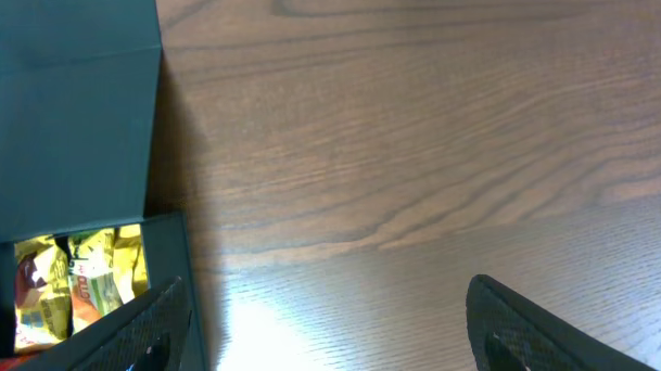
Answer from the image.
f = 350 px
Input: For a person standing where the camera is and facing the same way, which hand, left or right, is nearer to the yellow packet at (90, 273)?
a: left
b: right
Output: a
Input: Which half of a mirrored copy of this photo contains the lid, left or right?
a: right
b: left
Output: a
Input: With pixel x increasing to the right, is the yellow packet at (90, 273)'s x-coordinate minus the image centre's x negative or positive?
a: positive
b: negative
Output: b
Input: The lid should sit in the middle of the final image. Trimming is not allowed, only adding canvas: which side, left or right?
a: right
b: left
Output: b
